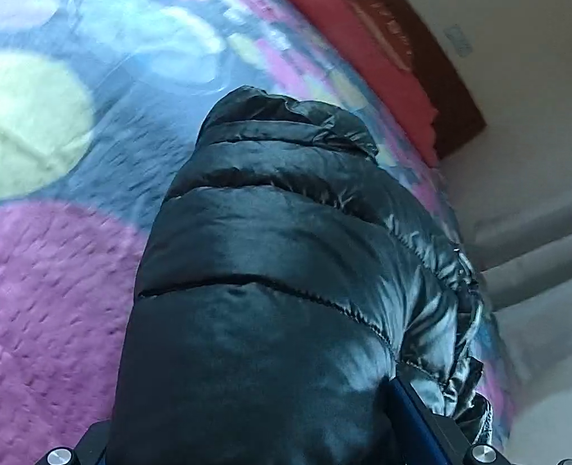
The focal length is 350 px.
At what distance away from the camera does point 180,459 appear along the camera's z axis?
0.06m

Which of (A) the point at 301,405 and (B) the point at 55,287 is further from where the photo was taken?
(B) the point at 55,287

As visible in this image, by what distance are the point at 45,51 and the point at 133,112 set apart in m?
0.07

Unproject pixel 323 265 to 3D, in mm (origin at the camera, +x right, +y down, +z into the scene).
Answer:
(11, 10, 106)

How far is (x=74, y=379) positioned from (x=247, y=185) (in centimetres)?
9.5

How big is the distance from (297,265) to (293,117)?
0.10 m

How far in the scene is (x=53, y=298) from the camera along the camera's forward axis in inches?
4.11

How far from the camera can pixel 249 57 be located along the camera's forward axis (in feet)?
1.22

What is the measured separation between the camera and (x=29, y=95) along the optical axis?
126 mm

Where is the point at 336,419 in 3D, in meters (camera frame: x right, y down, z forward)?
(0.013, 0.047, 0.078)

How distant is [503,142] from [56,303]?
179.3 centimetres

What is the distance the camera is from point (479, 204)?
1266mm

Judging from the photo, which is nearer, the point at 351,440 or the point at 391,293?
the point at 351,440

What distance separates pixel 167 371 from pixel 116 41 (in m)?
0.23

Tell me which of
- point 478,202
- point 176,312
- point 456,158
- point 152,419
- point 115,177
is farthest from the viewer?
point 456,158

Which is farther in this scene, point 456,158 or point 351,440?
point 456,158

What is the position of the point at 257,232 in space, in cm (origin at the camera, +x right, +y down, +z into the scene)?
(-0.9, 0.0, 10.7)

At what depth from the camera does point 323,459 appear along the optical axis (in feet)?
0.23

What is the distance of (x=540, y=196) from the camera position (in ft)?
3.45

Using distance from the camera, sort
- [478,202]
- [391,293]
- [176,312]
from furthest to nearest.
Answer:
[478,202]
[391,293]
[176,312]

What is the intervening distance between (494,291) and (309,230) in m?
0.93

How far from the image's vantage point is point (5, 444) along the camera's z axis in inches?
2.56

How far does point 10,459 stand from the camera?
63mm
